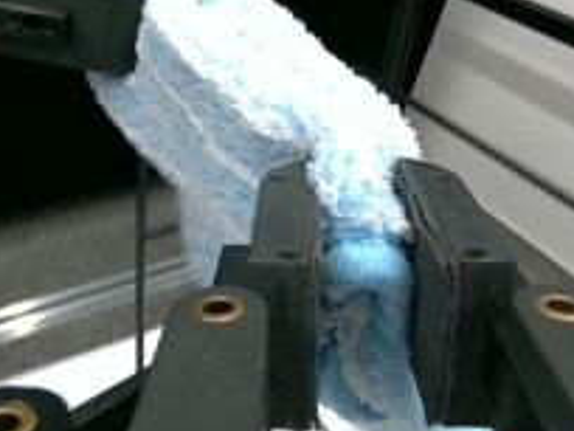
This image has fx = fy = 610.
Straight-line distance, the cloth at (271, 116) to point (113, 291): 1367 mm.
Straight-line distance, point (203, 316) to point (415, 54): 1476 mm.
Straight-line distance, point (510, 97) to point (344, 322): 1510 mm.
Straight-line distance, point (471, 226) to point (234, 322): 37 mm.
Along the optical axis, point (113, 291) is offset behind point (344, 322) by 1327 mm.
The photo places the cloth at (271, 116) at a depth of 128 mm.
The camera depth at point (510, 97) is 1471 mm.
